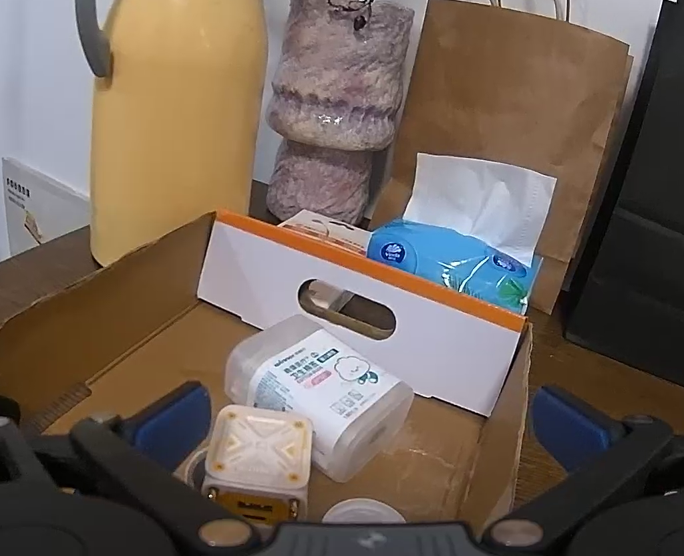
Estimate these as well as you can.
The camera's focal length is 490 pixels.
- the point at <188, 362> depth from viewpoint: 30.6 centimetres
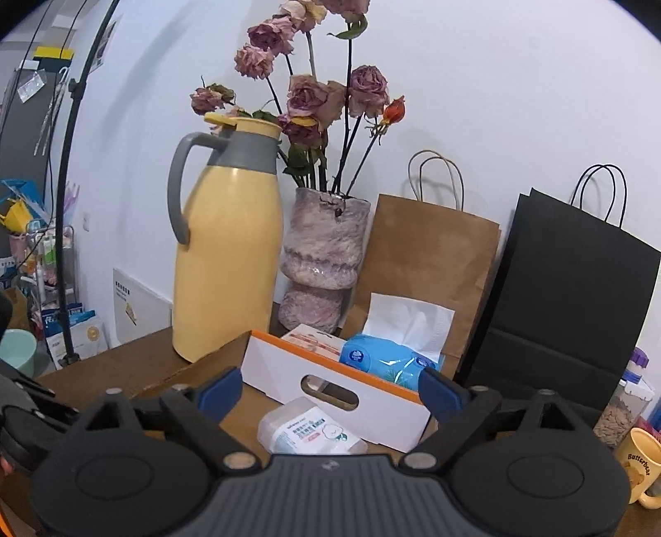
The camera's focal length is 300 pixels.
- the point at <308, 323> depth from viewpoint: 51.7 centimetres
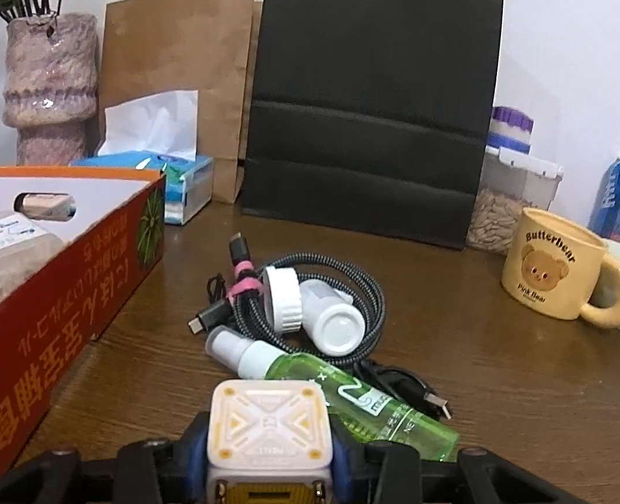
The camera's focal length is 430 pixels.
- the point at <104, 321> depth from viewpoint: 23.4 centimetres
